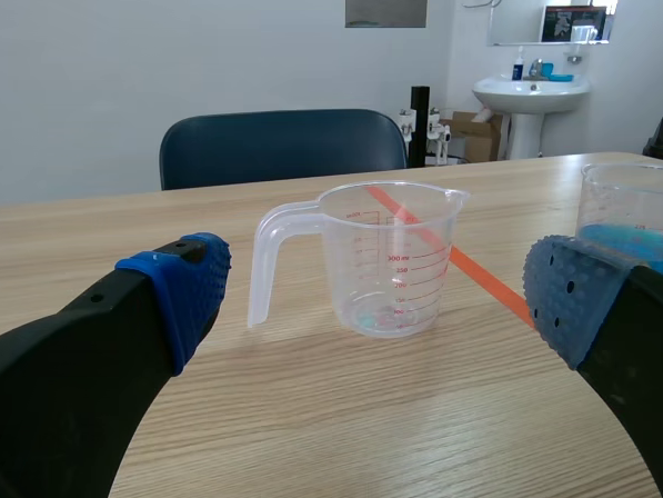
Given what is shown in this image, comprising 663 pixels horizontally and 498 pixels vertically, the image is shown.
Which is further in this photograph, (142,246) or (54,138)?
(54,138)

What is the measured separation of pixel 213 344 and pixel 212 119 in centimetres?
54.9

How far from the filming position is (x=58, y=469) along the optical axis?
2.60 inches

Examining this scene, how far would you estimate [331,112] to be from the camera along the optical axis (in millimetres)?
778

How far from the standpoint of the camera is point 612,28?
7.317ft

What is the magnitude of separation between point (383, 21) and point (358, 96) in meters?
0.333

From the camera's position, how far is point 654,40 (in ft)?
7.511

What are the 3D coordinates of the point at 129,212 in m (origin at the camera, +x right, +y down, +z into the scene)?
(-0.245, -0.044, 0.532)

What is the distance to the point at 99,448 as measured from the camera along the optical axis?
0.075m

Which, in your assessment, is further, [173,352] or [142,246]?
[142,246]

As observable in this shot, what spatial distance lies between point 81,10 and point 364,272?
167.8 cm

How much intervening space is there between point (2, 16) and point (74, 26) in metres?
0.194

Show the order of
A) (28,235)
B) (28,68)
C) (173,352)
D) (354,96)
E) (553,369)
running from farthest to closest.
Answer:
(354,96) → (28,68) → (28,235) → (553,369) → (173,352)

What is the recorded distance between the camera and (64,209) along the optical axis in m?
0.547

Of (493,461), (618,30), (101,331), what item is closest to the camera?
(101,331)

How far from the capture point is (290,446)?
21.1 cm

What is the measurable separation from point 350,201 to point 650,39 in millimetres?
2795

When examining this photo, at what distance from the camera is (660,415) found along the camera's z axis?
0.077 meters

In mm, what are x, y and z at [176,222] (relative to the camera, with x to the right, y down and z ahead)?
(-176, -30, 497)

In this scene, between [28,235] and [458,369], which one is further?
[28,235]

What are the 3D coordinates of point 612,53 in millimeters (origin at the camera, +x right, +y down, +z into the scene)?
(1475, -1025, 2280)

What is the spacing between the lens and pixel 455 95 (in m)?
2.242

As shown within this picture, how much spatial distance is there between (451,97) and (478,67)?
201 mm
